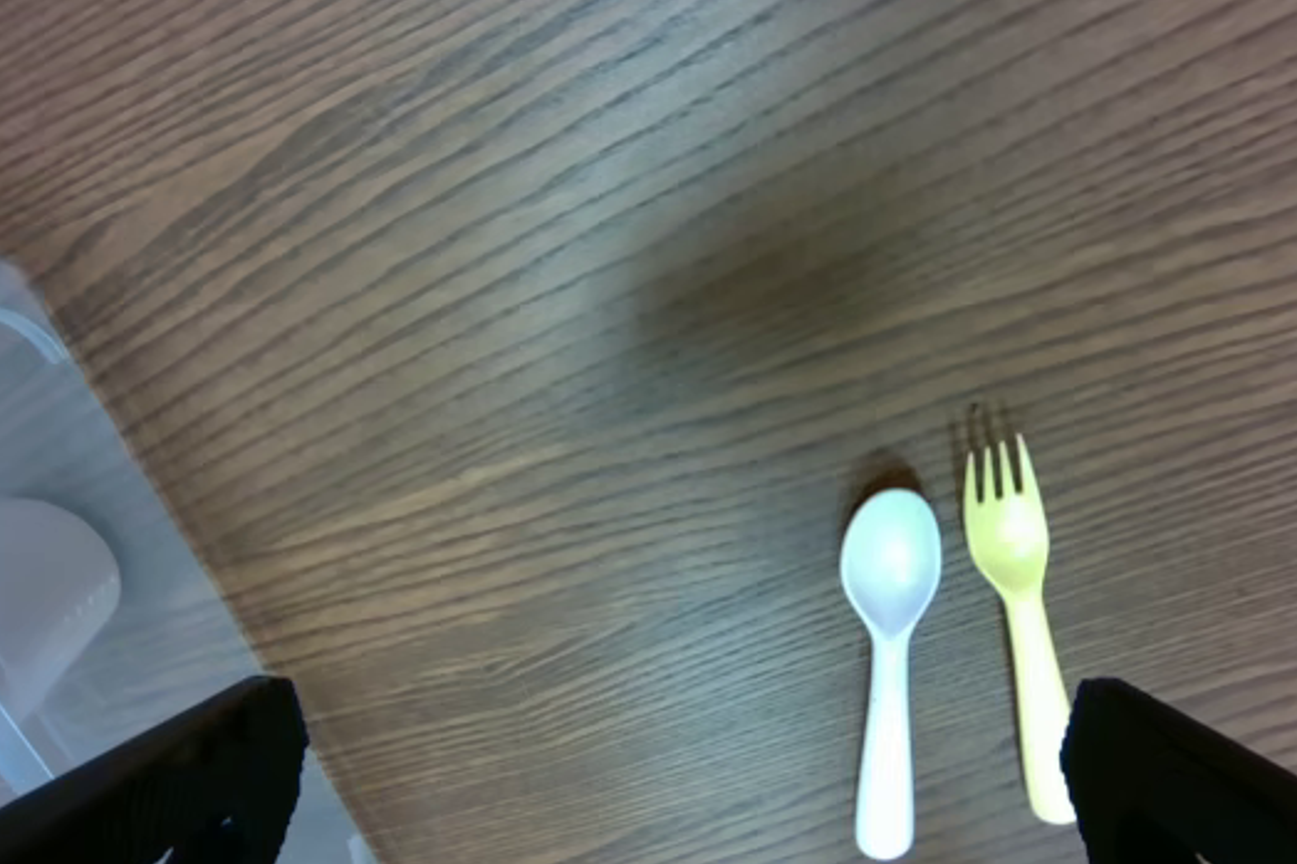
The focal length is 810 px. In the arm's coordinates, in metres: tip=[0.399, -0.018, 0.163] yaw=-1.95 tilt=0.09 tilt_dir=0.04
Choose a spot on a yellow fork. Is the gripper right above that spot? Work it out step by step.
Yellow fork: at (1006, 518)
Where the gripper would land: (695, 360)
Error right in the picture ≈ 0.101 m
Error up in the picture ≈ -0.048 m
Picture right, in the arm's axes = (cos(yaw), sin(yaw)) = (cos(-1.95), sin(-1.95)) = (-0.370, -0.929)
Picture up, in the arm's axes = (-sin(yaw), cos(yaw)) = (0.929, -0.370)
Move = error right × picture right + error up × picture up = 0.101 × (-0.370, -0.929) + (-0.048) × (0.929, -0.370) = (-0.082, -0.076) m
Target = tip + move = (0.399, -0.018) + (-0.082, -0.076) = (0.317, -0.094) m
Distance to move = √((-0.082)² + (-0.076)²) = 0.112 m
Lined up (within 0.02 m)? 0.112 ≥ 0.02, so no
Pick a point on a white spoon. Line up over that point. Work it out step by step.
White spoon: at (889, 565)
Where the gripper would land: (695, 360)
Error right in the picture ≈ 0.065 m
Error up in the picture ≈ -0.065 m
Picture right, in the arm's axes = (cos(yaw), sin(yaw)) = (cos(-1.95), sin(-1.95)) = (-0.370, -0.929)
Picture up, in the arm's axes = (-sin(yaw), cos(yaw)) = (0.929, -0.370)
Move = error right × picture right + error up × picture up = 0.065 × (-0.370, -0.929) + (-0.065) × (0.929, -0.370) = (-0.084, -0.036) m
Target = tip + move = (0.399, -0.018) + (-0.084, -0.036) = (0.315, -0.054) m
Distance to move = √((-0.084)² + (-0.036)²) = 0.091 m
Lined up already (within 0.02 m)? 0.091 ≥ 0.02, so no
